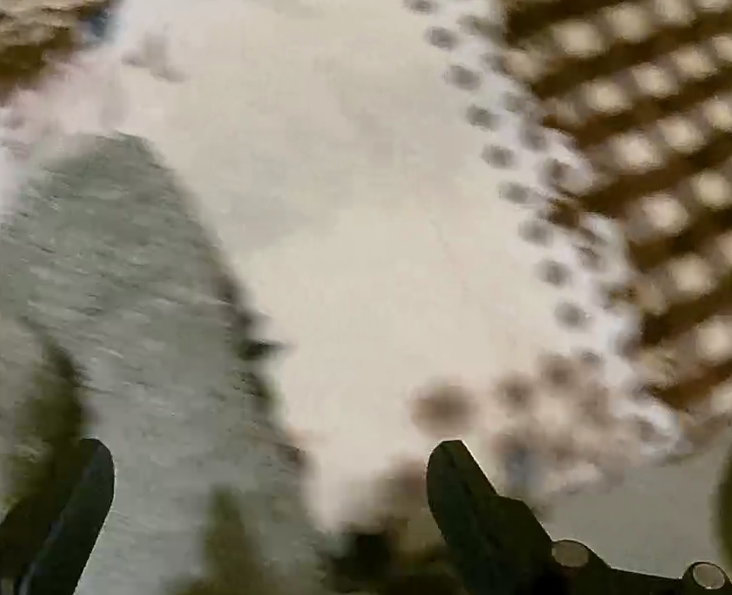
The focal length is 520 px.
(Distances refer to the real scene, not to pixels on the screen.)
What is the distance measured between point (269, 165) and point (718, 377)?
22.7 centimetres

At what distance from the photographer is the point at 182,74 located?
249 mm

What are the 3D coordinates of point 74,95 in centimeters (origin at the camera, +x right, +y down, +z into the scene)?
(-16.8, -12.4, 26.5)

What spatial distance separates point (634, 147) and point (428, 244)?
4.12 inches

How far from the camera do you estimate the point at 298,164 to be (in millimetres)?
235

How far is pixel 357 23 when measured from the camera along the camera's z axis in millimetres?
235

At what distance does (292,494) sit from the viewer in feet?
0.726

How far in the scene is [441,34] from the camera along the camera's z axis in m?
0.226

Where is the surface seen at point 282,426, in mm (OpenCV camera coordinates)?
(-35, 56, 224)

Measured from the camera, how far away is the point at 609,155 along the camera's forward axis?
20.8 centimetres

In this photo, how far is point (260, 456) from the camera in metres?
0.225

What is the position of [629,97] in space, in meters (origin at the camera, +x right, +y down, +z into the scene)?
(0.122, -0.089, 0.205)

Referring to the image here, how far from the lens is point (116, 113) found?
0.256m

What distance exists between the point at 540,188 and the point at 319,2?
0.465 feet

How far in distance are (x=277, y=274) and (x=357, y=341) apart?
0.046m

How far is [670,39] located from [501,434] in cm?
19.8

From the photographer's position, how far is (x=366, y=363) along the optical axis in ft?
0.728

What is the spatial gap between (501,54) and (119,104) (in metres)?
0.200
